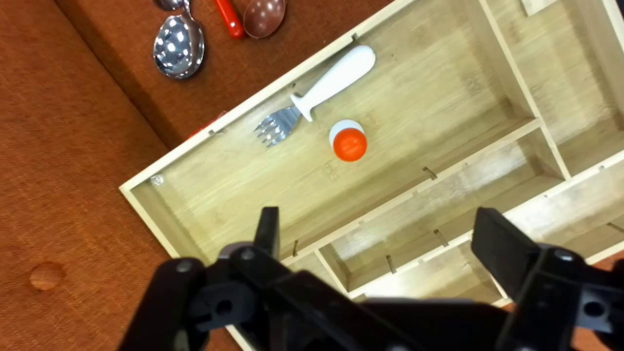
As for the fork and the red handle, the farther away is the red handle.
The span of the small bottle from edge to edge is 2.9 cm.
